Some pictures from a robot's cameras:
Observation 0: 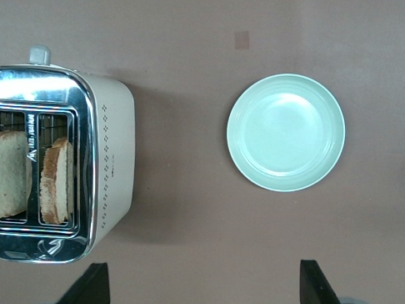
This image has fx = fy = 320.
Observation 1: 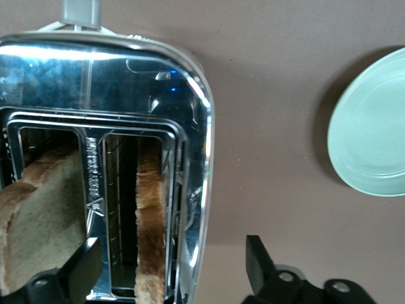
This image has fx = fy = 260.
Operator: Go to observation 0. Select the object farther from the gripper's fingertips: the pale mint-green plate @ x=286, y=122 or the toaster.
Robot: the pale mint-green plate
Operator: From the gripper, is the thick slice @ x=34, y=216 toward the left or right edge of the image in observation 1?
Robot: left
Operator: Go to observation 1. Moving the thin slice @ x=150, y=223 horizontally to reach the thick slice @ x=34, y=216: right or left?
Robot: left
